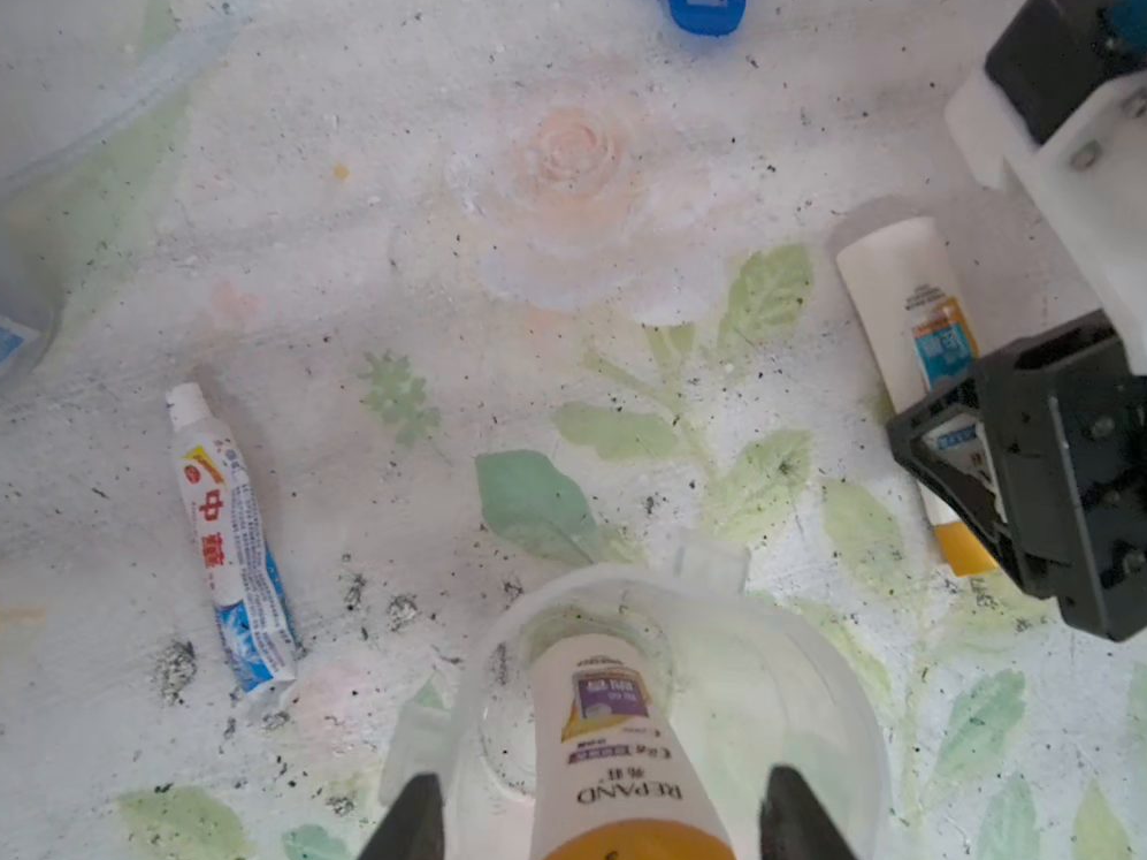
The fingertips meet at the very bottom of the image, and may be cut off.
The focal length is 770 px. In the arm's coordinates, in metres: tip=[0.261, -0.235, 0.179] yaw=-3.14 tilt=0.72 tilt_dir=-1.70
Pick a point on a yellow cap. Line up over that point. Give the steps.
Yellow cap: at (636, 850)
Where the gripper would land: (566, 707)
Gap right in the image ≈ 0.010 m
Gap up in the image ≈ -0.017 m
Image right, in the arm's axes = (cos(yaw), sin(yaw)) = (cos(-3.14), sin(-3.14)) = (-1.000, -0.002)
Image up, in the arm's axes = (-sin(yaw), cos(yaw)) = (0.002, -1.000)
Move = gap right × image right + gap up × image up = 0.010 × (-1.000, -0.002) + (-0.017) × (0.002, -1.000) = (-0.010, 0.017) m
New position = tip + move = (0.261, -0.235) + (-0.010, 0.017) = (0.251, -0.218) m
Length of the move = √((-0.010)² + 0.017²) = 0.01972 m
Lined up already (within 0.02 m)? 0.01972 < 0.02, so yes
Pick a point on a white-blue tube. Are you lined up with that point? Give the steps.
White-blue tube: at (230, 535)
Where the gripper would land: (566, 707)
Gap right in the image ≈ -0.101 m
Gap up in the image ≈ 0.041 m
Image right, in the arm's axes = (cos(yaw), sin(yaw)) = (cos(-3.14), sin(-3.14)) = (-1.000, -0.002)
Image up, in the arm's axes = (-sin(yaw), cos(yaw)) = (0.002, -1.000)
Move = gap right × image right + gap up × image up = -0.101 × (-1.000, -0.002) + 0.041 × (0.002, -1.000) = (0.101, -0.041) m
New position = tip + move = (0.261, -0.235) + (0.101, -0.041) = (0.362, -0.276) m
Length of the move = √(0.101² + (-0.041)²) = 0.109 m
Lined up (within 0.02 m)? 0.109 ≥ 0.02, so no
